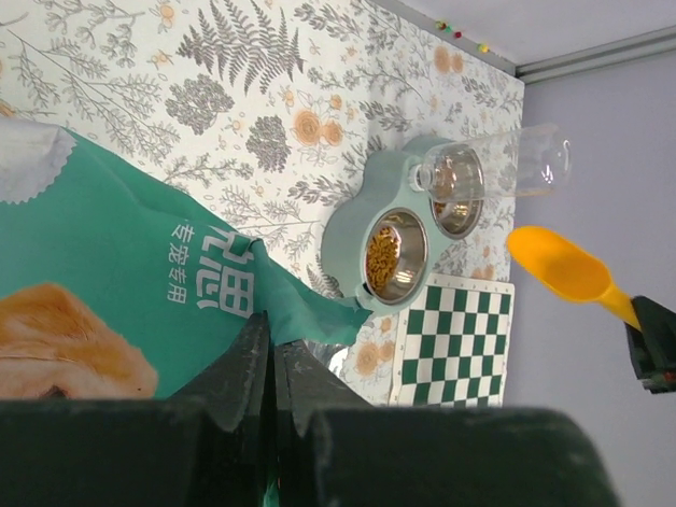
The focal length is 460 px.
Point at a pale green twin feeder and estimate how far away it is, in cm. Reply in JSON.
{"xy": [428, 185], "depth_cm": 57.3}
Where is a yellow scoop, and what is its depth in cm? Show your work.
Pixel: (555, 261)
Opposite edges: (563, 298), (591, 255)
Size in the image = √((591 − 563)² + (298 − 255)²) = 51 px
Actual size ≈ 6.1 cm
Depth = focal length × actual size / size in the image = 460 × 6.1 / 51 = 55.0 cm
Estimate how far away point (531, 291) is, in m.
0.857
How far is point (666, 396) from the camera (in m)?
0.696
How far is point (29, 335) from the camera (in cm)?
15.0
